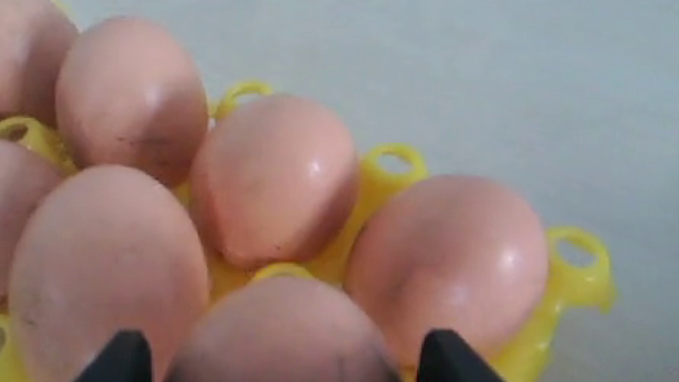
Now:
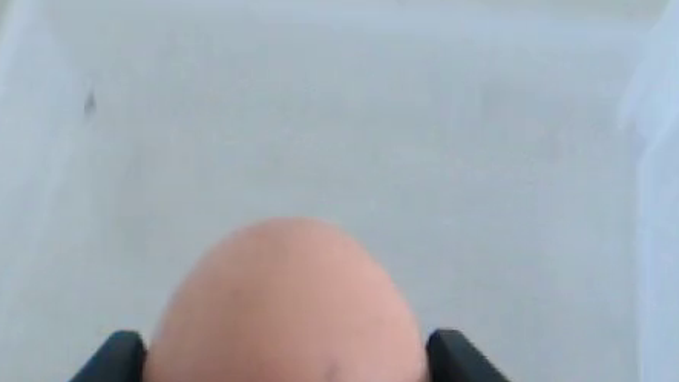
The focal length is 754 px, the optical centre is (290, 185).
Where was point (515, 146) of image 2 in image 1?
out of view
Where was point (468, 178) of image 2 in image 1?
out of view
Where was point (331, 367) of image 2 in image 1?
moved
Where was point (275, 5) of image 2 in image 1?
out of view
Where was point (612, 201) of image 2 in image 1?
out of view
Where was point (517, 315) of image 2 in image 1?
out of view
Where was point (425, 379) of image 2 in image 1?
on the gripper
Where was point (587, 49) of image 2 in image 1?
out of view
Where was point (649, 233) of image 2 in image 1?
out of view
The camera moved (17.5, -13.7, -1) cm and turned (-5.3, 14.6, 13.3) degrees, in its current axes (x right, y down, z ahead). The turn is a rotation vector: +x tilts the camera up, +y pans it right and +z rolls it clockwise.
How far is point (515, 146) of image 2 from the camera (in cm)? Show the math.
Match in image 1: out of view, so can't triangulate
Depth: about 31.7 cm
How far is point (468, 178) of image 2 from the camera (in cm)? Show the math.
Match in image 1: out of view, so can't triangulate
Depth: about 31.1 cm
